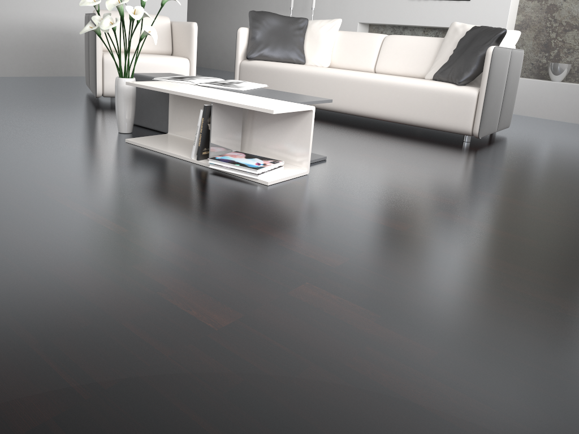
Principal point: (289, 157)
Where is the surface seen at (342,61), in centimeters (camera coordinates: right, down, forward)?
(48, -86, 448)

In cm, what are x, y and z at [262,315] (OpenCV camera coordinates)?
(-6, 35, 110)

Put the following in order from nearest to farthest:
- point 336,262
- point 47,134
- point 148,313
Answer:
point 148,313 < point 336,262 < point 47,134

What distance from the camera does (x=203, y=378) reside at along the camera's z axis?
2.90ft

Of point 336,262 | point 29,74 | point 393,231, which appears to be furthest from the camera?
point 29,74

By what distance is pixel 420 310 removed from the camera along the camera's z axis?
3.86ft

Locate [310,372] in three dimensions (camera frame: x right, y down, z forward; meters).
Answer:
(0.04, 0.40, 0.92)

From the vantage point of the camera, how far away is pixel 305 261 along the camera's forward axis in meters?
1.38

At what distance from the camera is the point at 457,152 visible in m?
3.08

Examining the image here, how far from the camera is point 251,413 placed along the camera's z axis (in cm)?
81

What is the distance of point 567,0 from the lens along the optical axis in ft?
17.0

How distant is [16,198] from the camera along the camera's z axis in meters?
1.68

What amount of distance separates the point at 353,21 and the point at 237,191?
503 cm

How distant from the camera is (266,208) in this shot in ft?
5.86

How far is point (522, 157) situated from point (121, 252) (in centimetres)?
258

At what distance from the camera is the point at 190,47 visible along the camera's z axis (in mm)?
3914

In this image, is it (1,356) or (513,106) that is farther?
(513,106)

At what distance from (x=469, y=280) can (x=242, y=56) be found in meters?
3.50

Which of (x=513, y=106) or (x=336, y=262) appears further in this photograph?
(x=513, y=106)

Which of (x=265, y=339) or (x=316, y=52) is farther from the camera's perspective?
(x=316, y=52)

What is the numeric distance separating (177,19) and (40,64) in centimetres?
182

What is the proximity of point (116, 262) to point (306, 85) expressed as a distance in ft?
9.77

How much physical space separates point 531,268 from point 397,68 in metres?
2.93
